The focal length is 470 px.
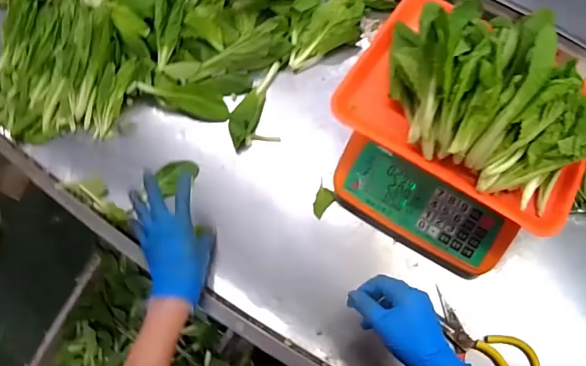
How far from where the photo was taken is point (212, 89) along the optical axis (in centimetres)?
65.6

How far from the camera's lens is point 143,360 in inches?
16.96

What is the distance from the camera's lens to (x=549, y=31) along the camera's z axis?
428 mm

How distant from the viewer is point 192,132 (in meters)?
0.66

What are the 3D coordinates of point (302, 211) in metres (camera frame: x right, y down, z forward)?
(0.012, 0.036, 0.603)

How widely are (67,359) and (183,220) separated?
0.85 meters

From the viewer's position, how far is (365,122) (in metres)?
0.52

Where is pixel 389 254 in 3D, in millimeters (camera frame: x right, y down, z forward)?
(124, 90, 582)

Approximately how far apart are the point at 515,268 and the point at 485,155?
0.624ft

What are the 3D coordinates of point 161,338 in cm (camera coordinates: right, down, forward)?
(-14.0, 15.9, 45.4)

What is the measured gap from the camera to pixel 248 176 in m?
0.63

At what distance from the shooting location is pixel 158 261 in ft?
1.74

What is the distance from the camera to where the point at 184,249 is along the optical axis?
534 millimetres

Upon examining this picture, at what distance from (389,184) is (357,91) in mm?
120

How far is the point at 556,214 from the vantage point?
462 mm

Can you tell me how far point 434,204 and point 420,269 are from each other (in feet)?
0.30
